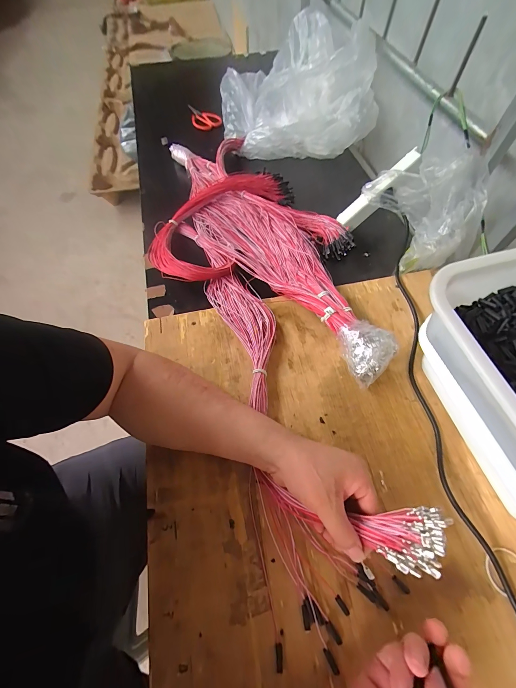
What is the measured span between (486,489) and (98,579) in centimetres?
57.7

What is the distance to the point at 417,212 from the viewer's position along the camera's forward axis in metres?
0.578

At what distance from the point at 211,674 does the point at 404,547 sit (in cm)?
23.0

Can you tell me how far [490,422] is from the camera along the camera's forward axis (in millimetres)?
301

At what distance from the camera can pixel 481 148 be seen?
0.467 metres

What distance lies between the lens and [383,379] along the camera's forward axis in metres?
0.434

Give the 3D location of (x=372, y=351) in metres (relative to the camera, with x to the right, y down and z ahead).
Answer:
(0.156, 0.010, 0.392)

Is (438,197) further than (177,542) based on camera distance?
Yes

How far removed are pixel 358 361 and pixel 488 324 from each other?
6.11 inches

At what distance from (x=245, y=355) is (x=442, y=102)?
570 millimetres

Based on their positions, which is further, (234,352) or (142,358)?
(234,352)

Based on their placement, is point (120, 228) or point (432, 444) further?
point (120, 228)

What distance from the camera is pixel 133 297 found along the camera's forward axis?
1.444 metres

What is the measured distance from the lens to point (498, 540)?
13.16 inches

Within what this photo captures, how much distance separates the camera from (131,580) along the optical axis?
0.471 m

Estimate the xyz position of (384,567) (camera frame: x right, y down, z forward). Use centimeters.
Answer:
(14.1, 24.9, 32.2)

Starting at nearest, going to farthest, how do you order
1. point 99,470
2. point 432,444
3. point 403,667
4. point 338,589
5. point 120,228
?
point 403,667 → point 338,589 → point 432,444 → point 99,470 → point 120,228

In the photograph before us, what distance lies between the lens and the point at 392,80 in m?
0.705

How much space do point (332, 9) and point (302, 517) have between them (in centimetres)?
123.1

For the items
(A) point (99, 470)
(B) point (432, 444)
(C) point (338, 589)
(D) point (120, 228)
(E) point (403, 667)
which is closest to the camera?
(E) point (403, 667)

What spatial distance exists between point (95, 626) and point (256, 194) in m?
0.867

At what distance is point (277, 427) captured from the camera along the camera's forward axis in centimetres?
33.1

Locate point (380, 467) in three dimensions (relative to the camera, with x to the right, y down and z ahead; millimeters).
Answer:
(161, 163, 379)
